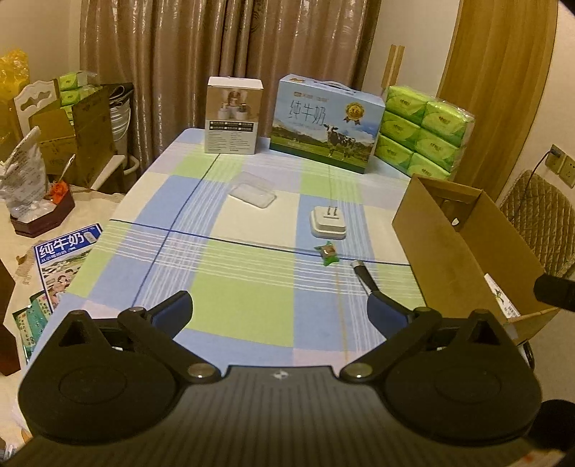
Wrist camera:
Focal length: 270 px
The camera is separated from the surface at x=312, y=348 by 12.2 in.
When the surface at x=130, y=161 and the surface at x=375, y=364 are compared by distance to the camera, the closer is the surface at x=375, y=364.
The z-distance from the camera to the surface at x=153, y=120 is 56.4 in.
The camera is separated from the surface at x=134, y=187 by 19.5 in.
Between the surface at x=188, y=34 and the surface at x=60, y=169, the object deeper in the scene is the surface at x=188, y=34.
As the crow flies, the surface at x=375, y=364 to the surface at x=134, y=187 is 22.0 in.
